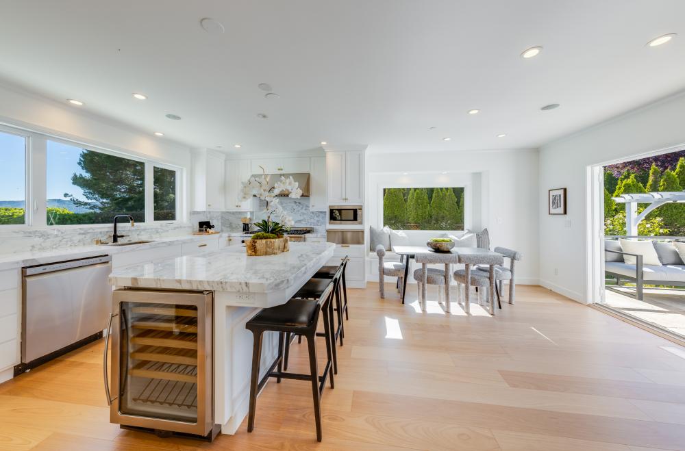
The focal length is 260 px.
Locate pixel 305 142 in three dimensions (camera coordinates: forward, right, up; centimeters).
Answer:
(430, -61, 138)

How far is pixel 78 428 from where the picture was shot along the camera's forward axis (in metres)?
1.51

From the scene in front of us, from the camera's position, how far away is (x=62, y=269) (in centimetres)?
224

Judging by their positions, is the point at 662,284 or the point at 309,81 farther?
the point at 662,284

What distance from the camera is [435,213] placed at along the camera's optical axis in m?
5.35

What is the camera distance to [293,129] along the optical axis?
3648 mm

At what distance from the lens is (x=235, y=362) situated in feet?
4.88

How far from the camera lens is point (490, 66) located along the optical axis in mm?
2070

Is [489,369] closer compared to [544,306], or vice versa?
[489,369]

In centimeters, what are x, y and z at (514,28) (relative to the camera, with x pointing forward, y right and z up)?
(165, 109, 126)

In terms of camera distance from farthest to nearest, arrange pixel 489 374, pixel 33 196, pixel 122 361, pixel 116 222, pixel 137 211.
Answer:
pixel 137 211
pixel 116 222
pixel 33 196
pixel 489 374
pixel 122 361

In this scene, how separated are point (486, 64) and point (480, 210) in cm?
359

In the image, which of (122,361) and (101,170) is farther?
(101,170)

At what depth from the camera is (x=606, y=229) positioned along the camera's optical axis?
469 cm

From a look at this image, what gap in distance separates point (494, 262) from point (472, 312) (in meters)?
0.71

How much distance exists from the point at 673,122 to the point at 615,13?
6.72 ft

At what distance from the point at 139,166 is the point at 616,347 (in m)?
6.22

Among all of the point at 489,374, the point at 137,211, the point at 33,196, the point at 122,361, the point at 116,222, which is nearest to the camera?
the point at 122,361

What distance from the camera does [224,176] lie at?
5176mm

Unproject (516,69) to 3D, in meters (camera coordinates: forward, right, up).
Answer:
(2.11, 1.42, 1.27)

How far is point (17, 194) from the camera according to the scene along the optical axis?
253 centimetres

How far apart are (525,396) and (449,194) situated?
4082 millimetres

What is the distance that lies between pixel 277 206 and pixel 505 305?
346cm
